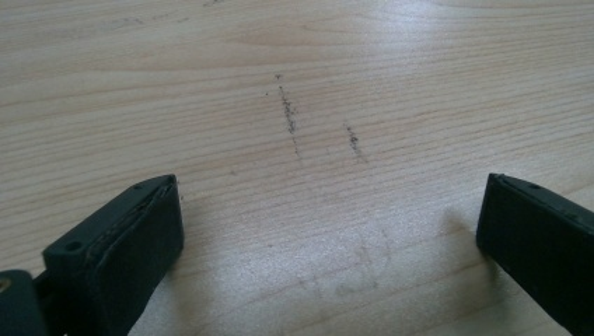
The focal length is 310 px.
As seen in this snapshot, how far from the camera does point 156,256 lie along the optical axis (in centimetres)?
7.2

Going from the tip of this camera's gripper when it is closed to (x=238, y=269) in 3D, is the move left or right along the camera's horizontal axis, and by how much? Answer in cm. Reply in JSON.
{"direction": "left", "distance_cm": 2.8}

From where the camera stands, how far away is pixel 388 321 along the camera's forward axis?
0.283 ft

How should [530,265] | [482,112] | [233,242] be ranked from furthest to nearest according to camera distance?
[482,112] > [233,242] > [530,265]

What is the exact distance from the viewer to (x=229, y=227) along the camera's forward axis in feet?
0.326

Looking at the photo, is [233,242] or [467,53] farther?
[467,53]

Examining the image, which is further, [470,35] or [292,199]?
[470,35]

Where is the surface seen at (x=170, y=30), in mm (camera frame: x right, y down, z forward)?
(-59, -64, 141)

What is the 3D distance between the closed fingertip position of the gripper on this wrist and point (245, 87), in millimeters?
52

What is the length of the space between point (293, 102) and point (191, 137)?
0.042 meters

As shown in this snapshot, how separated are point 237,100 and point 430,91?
7.8 centimetres

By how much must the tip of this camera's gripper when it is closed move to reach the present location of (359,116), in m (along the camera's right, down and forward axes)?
(0.014, -0.027, 0.004)

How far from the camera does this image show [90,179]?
10.8 centimetres

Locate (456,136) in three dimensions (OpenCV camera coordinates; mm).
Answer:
(59, -12, 113)

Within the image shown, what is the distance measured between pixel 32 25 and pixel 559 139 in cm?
23.2

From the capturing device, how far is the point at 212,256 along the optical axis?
0.095 m

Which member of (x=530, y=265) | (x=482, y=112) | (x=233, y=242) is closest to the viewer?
(x=530, y=265)

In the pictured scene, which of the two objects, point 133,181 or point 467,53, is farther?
point 467,53

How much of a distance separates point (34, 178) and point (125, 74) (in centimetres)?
5.3

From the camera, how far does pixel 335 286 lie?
0.091 meters

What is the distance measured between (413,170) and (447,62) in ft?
0.184

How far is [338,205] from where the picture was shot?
0.102 metres

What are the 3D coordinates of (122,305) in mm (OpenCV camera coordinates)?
(-35, 28, 61)

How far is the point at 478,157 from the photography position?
0.358ft

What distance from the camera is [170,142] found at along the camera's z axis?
0.375 feet

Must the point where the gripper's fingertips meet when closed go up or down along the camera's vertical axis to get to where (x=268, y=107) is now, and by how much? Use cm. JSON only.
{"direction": "up", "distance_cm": 3.2}

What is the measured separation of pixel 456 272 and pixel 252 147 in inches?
3.09
